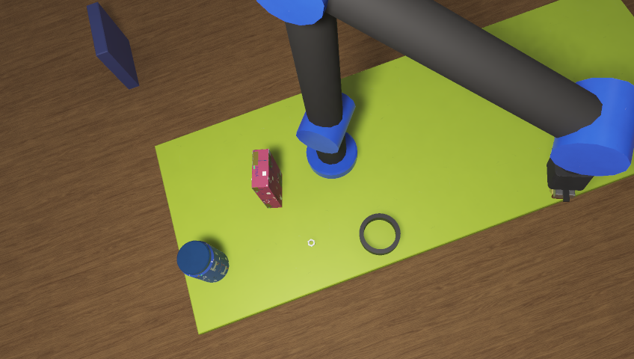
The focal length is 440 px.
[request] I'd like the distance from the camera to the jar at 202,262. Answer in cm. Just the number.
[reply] 93.0
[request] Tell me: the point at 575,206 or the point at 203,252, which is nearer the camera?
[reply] point at 203,252
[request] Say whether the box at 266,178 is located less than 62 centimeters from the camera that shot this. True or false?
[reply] False.
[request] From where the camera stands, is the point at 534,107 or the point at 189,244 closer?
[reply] point at 534,107
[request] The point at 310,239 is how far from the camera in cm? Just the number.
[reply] 105.6
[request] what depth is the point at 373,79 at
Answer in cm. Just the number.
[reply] 119.3
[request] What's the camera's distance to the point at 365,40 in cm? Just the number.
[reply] 209.3
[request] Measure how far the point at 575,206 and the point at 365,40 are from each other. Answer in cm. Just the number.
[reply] 116.3
